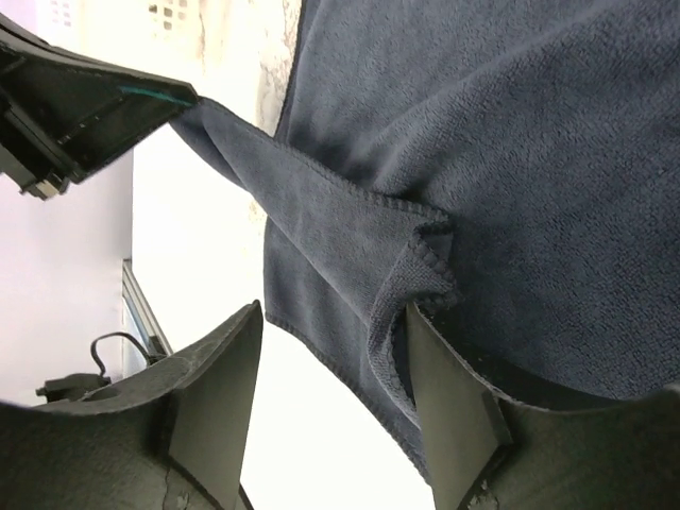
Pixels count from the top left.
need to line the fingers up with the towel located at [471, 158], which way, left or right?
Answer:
right
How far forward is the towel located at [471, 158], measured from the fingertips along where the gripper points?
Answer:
59 mm
